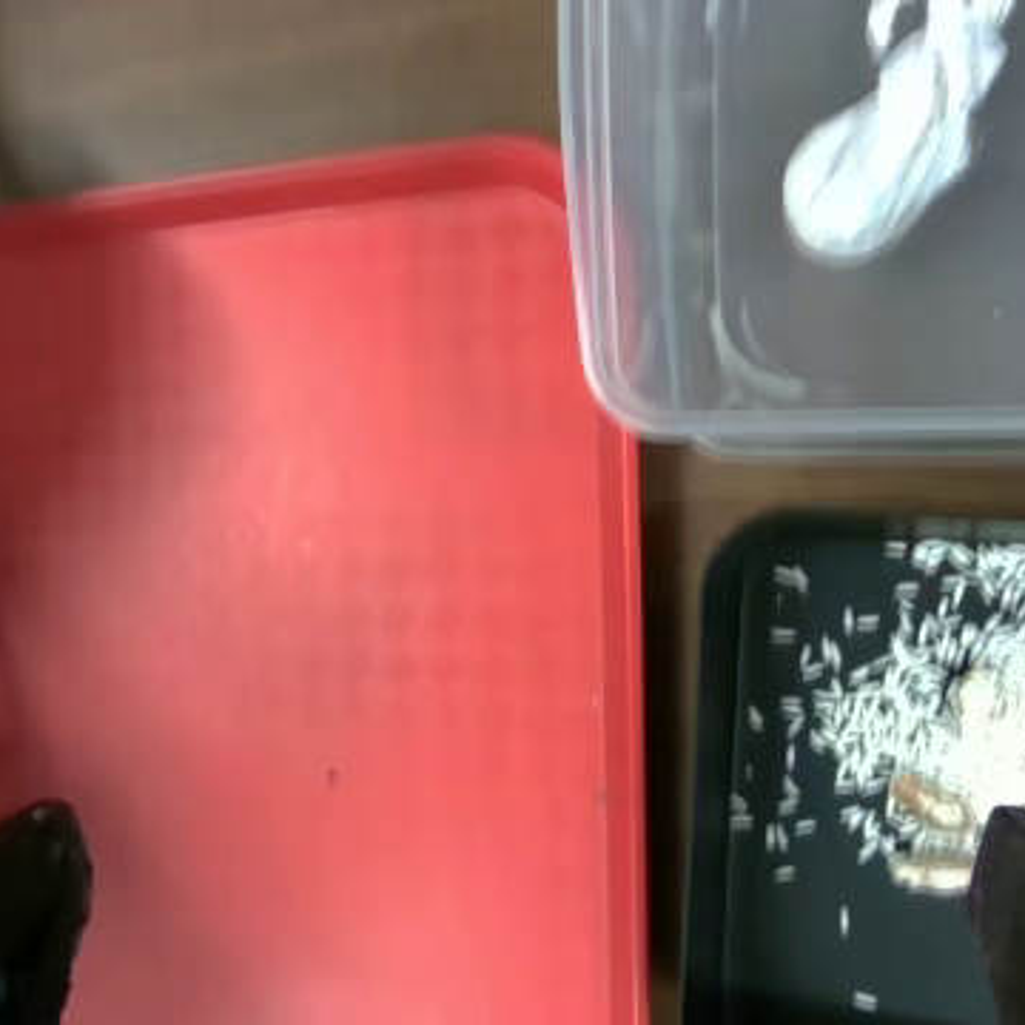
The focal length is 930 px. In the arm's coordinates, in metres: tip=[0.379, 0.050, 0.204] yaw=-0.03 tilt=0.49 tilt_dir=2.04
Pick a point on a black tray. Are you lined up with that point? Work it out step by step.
Black tray: pixel (775, 969)
Where the gripper would land: (693, 617)
Gap right in the image ≈ 0.027 m
Gap up in the image ≈ -0.112 m
Image right, in the arm's axes = (cos(yaw), sin(yaw)) = (cos(-0.03), sin(-0.03)) = (1.000, -0.030)
Image up, in the arm's axes = (-sin(yaw), cos(yaw)) = (0.030, 1.000)
Move = gap right * image right + gap up * image up = 0.027 * (1.000, -0.030) + (-0.112) * (0.030, 1.000) = (0.024, -0.113) m
Goal = tip + move = (0.379, 0.050) + (0.024, -0.113) = (0.403, -0.063) m
Distance to move = sqrt(0.024^2 + (-0.113)^2) = 0.116 m
Lined up (within 0.02 m)? 0.116 >= 0.02, so no
